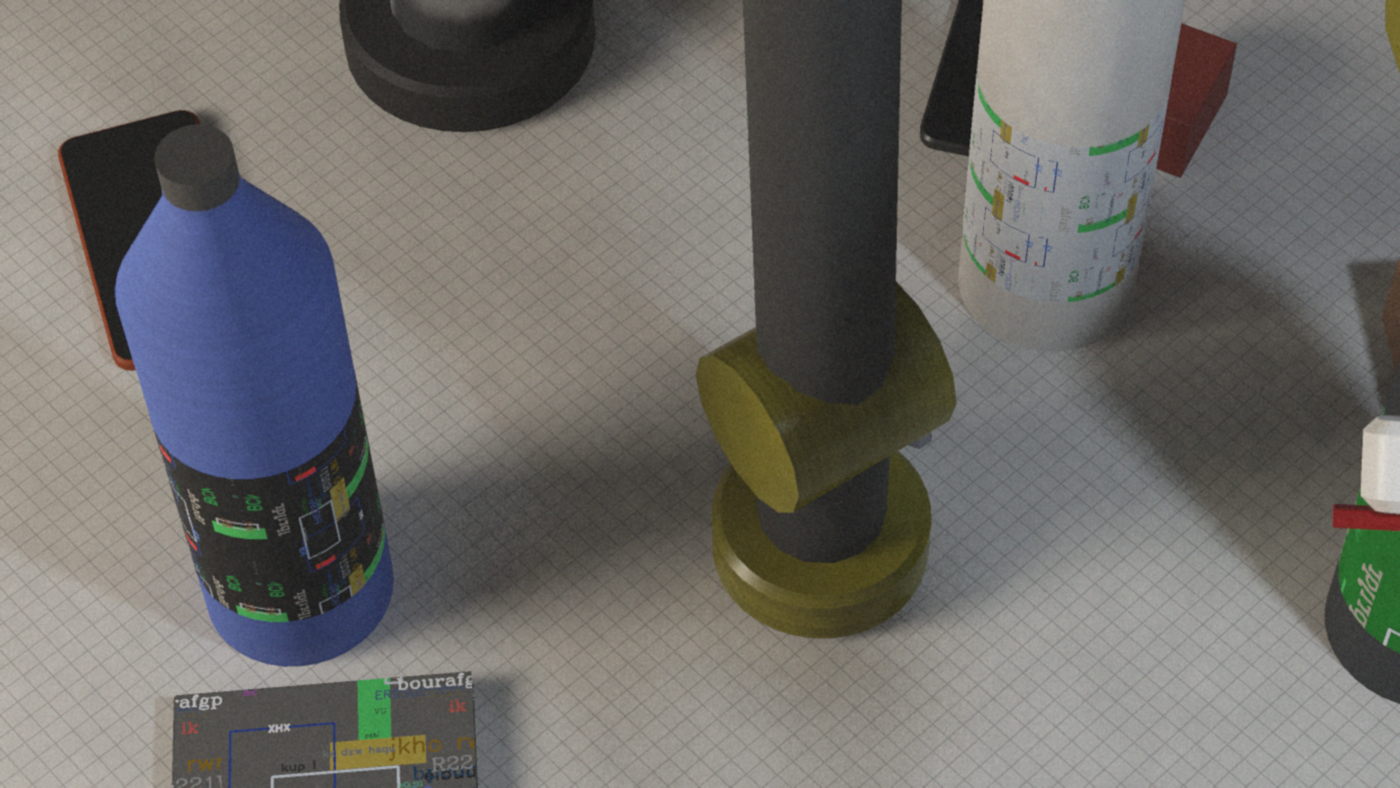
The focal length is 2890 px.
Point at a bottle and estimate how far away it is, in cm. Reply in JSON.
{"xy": [255, 408], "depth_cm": 116.0}
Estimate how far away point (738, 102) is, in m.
1.519
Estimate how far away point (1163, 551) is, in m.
1.353
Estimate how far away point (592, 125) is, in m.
1.511
